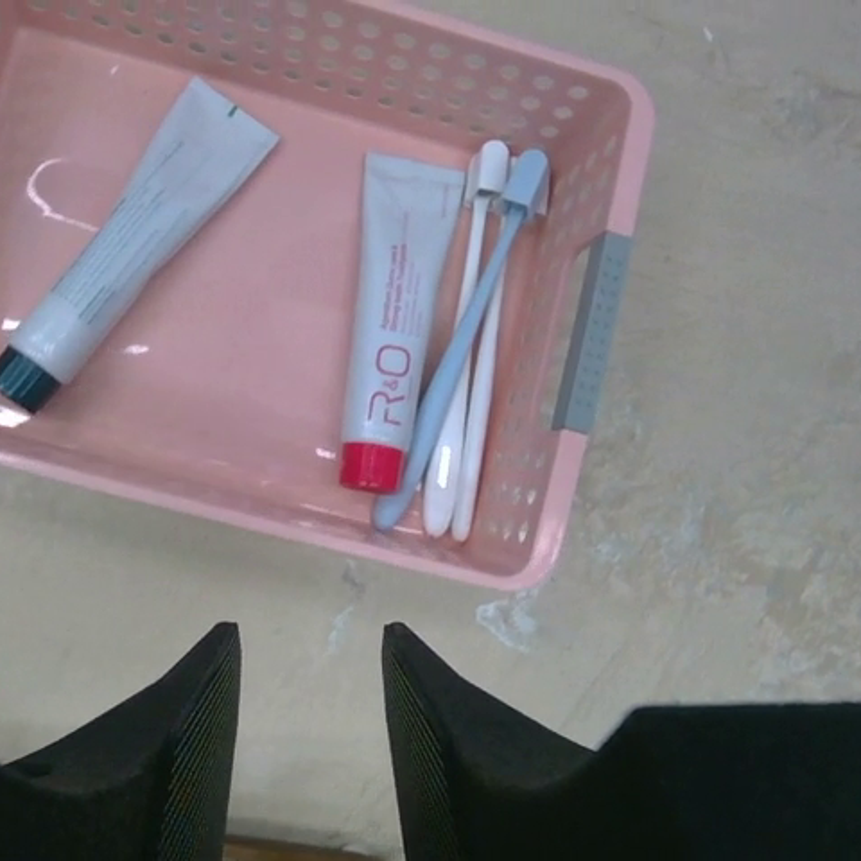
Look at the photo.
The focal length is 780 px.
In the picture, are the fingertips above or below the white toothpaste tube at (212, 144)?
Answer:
below
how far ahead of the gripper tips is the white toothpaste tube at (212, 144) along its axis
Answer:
27.8 centimetres
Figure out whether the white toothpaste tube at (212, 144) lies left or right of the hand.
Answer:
left
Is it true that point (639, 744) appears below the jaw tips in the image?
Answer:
yes
